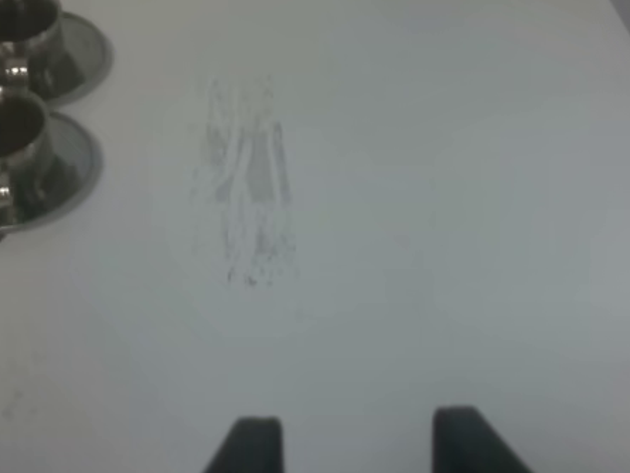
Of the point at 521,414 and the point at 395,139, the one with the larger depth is the point at 395,139.
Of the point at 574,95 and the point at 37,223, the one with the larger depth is the point at 574,95.
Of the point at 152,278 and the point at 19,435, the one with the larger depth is the point at 152,278.
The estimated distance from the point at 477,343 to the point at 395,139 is 14.8 centimeters.
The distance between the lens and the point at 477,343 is 42.3 centimeters.
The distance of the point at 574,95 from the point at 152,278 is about 28.9 centimeters.
